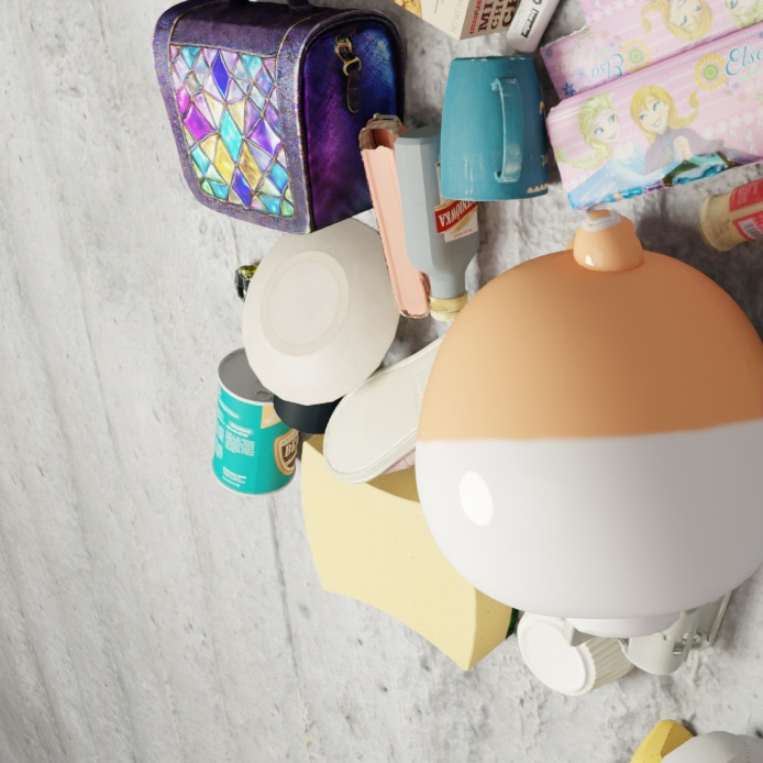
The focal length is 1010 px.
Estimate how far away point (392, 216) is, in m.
0.858
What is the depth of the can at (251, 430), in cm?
115.5
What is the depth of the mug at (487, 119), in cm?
76.2
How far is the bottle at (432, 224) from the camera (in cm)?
85.8
